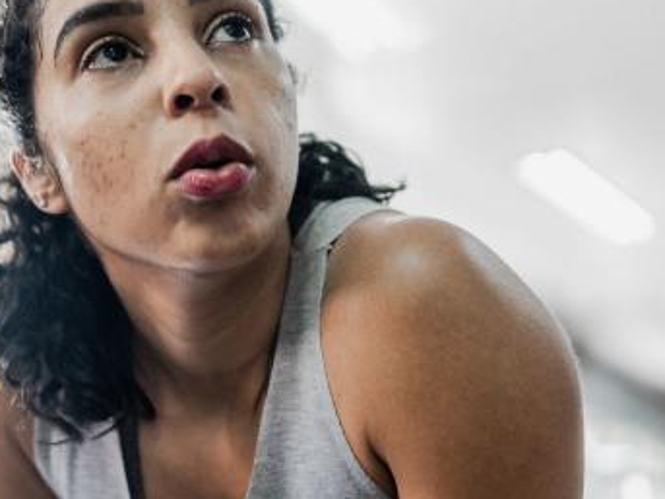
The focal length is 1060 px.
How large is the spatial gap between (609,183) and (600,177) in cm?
10

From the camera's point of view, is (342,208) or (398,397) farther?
(342,208)

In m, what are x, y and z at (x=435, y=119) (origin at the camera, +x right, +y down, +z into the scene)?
(0.44, -0.58, 4.90)

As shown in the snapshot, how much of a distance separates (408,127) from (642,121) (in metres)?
1.00

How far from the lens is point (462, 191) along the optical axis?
5813mm

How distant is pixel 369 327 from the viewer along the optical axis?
0.80 meters

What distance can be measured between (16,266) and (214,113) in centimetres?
39

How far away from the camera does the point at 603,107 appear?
4815mm

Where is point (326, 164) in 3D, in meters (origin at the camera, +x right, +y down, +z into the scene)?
(-0.01, -0.09, 1.15)

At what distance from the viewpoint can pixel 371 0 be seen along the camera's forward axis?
389 cm

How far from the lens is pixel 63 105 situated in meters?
0.96

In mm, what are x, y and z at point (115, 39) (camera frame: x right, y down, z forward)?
(-197, -190, 947)

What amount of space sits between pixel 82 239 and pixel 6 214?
12 centimetres

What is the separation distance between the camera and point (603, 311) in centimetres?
810

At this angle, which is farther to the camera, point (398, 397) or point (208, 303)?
point (208, 303)

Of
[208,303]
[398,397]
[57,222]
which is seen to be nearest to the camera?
[398,397]

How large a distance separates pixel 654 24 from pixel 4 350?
11.7ft

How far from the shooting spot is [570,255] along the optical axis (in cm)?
680

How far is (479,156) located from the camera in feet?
17.5

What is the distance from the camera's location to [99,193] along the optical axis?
3.03 ft

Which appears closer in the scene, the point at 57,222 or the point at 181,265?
the point at 181,265

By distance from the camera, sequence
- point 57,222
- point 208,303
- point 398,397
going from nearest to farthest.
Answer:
point 398,397, point 208,303, point 57,222

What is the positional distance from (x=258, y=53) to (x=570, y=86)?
3824mm
